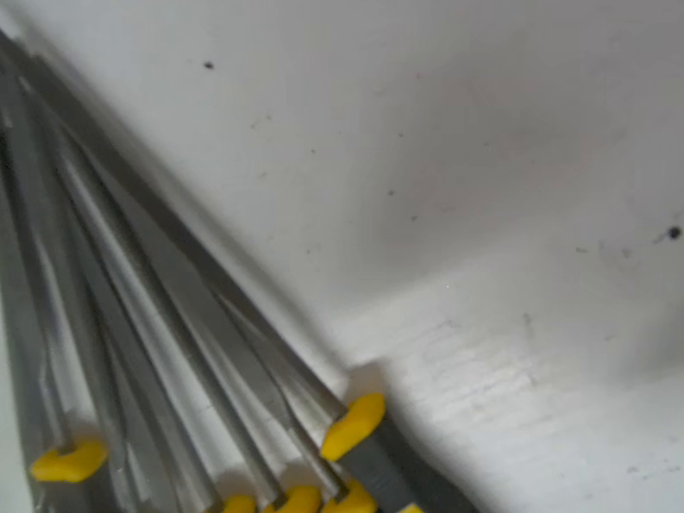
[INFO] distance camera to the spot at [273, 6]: 0.118 m
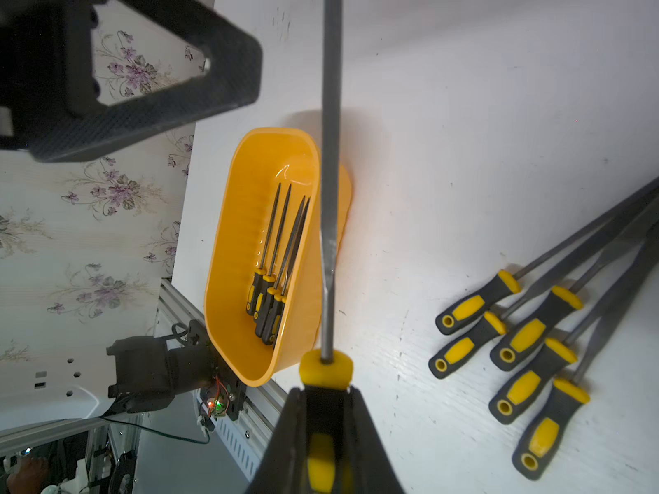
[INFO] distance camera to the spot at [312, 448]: 0.076 m
